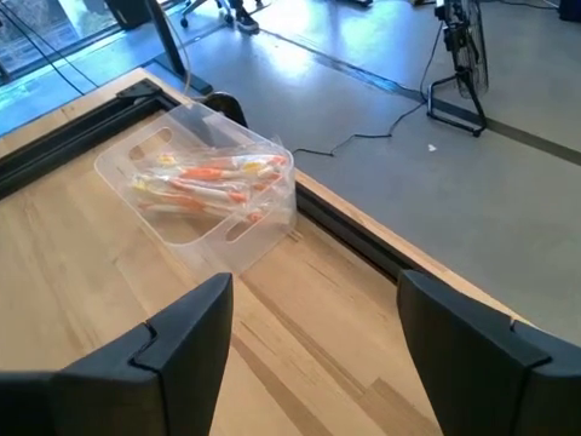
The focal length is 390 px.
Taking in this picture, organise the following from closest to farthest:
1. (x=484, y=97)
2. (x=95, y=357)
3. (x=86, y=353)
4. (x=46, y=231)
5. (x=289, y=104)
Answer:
(x=95, y=357) → (x=86, y=353) → (x=46, y=231) → (x=484, y=97) → (x=289, y=104)

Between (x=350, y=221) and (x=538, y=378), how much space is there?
328 mm

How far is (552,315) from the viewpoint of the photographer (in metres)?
1.147

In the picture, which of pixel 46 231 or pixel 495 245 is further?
pixel 495 245

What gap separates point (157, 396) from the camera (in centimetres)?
5.7

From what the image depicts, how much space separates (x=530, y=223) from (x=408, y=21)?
5.794 ft

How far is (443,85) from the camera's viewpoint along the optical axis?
1970mm

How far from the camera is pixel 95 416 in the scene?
0.041m

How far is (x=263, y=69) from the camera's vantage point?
8.086 feet

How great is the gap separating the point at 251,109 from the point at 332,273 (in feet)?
6.364

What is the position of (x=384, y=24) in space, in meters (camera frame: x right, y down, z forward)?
(0.619, -1.276, 2.580)

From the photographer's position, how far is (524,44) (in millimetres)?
2129

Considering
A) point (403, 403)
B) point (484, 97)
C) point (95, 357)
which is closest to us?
point (95, 357)

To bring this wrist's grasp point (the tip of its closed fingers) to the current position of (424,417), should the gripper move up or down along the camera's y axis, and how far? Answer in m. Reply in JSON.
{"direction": "down", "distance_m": 0.121}

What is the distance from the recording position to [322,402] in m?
0.292

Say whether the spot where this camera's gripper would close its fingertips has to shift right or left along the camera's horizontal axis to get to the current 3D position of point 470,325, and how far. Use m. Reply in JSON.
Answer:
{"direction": "right", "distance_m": 0.024}

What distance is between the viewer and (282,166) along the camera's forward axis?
0.359m

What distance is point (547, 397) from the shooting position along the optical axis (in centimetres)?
5.5

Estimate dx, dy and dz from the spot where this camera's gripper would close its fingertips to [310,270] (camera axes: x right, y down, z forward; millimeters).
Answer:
(10, 32, 264)

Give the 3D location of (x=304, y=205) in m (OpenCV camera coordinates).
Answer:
(0.015, -0.013, 0.415)

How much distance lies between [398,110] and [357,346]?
5.882ft

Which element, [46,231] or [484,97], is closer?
[46,231]

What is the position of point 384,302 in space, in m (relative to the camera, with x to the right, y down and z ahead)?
(0.080, 0.072, 0.337)

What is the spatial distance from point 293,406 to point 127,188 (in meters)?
0.283

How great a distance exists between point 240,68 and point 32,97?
60.86 inches

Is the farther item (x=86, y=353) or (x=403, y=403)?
(x=86, y=353)

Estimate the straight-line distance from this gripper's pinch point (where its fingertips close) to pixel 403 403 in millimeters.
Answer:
220
